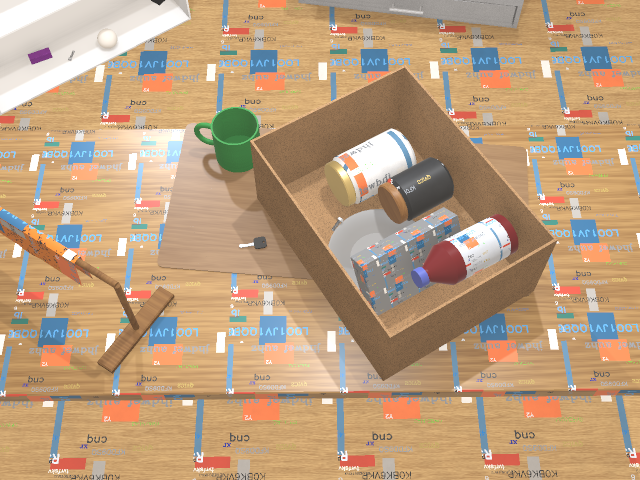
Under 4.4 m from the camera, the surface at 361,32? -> Yes.
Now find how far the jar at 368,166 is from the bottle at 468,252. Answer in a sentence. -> The straight-line distance between the bottle at 468,252 and the jar at 368,166 is 0.24 m.
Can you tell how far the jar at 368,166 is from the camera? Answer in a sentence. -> Seen from the camera, the jar at 368,166 lies at a depth of 1.44 m.
